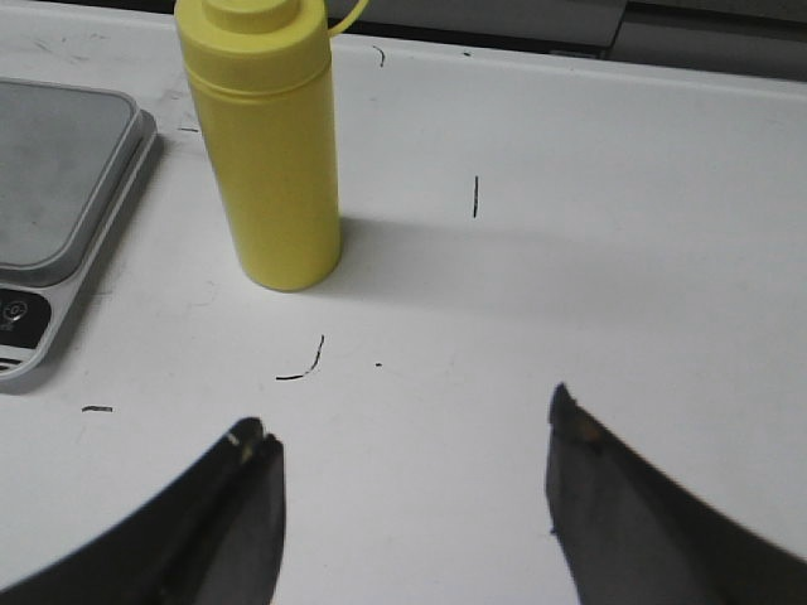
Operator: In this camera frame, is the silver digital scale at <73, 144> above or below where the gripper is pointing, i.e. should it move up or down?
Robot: Up, as the camera sees it.
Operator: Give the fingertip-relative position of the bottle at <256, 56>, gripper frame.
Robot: It's 2.4 inches left, 2.8 inches up and 6.4 inches forward.
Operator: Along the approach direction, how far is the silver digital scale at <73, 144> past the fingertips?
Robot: Estimated 11.3 inches.
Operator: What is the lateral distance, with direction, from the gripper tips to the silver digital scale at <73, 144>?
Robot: It comes to 8.0 inches left.
